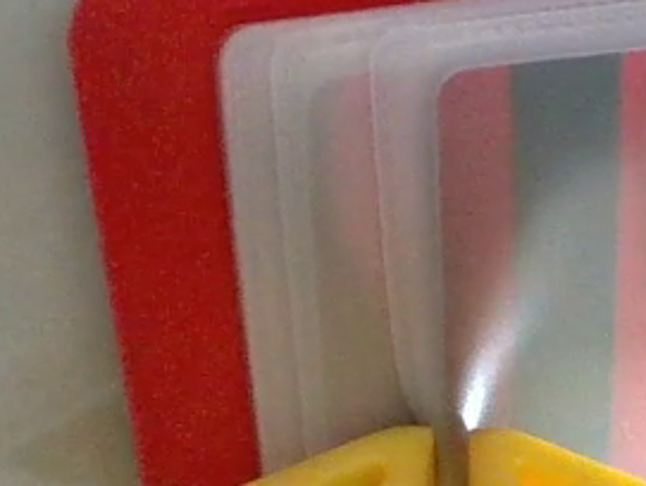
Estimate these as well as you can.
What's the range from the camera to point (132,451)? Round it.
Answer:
0.09 meters
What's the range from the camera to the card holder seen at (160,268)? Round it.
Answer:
0.08 meters
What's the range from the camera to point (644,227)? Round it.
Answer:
0.09 meters
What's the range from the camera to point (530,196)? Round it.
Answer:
0.09 meters
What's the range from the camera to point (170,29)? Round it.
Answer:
0.07 meters
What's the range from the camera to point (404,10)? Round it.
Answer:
0.08 meters
